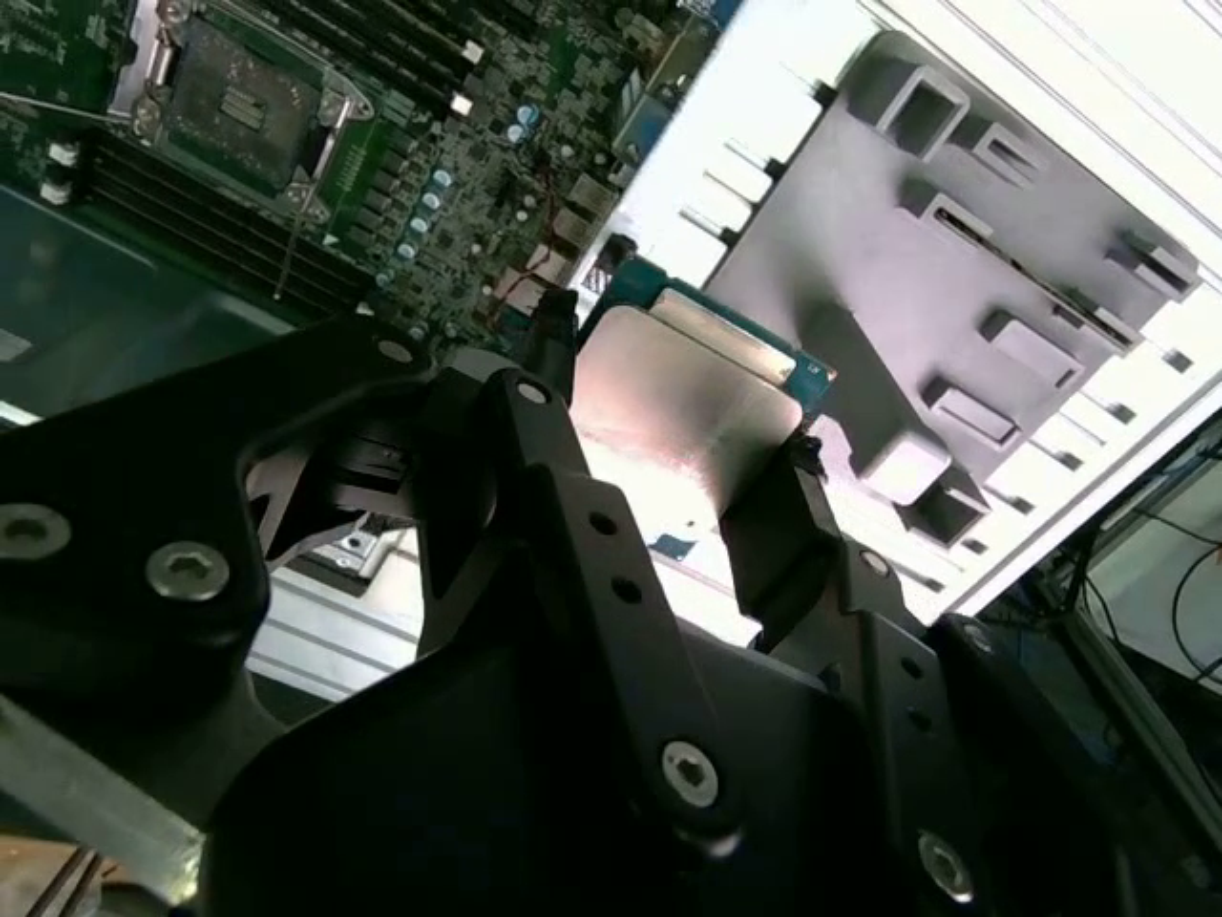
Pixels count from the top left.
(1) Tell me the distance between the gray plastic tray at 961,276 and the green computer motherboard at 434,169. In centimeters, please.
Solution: Around 27.4cm.
